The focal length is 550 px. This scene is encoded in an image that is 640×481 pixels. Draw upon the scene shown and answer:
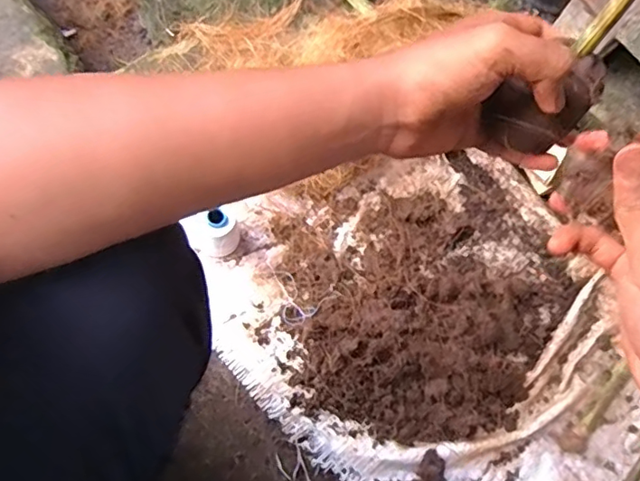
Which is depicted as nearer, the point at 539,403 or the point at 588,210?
the point at 588,210

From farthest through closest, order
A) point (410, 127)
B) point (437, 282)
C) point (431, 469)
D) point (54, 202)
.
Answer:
point (437, 282)
point (431, 469)
point (410, 127)
point (54, 202)

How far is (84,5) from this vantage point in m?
1.031

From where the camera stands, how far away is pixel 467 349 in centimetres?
71.3

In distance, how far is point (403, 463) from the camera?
693mm

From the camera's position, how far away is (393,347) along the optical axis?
70.0cm

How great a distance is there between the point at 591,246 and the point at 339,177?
49.8 centimetres

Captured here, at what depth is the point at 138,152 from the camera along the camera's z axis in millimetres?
263

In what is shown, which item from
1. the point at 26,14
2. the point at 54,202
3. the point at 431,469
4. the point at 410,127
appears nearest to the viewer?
the point at 54,202

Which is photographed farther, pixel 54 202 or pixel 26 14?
pixel 26 14

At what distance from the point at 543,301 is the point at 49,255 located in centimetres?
67.6

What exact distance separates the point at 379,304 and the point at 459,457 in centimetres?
21.9

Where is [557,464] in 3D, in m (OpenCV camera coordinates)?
(0.307, 0.290, 0.712)

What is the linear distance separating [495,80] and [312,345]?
507mm

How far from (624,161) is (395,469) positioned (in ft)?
1.767

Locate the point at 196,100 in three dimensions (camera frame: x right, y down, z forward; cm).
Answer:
(-6.1, -6.9, 27.1)

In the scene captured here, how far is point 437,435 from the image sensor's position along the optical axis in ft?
2.291

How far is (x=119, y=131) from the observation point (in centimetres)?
25.8

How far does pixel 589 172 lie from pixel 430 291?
0.452 metres

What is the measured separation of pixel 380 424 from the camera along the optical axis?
705 mm

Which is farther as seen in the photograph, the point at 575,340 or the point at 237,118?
the point at 575,340

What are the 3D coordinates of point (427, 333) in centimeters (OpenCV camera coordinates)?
(14.1, 12.2, 72.2)

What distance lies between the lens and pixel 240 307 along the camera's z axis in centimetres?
74.2
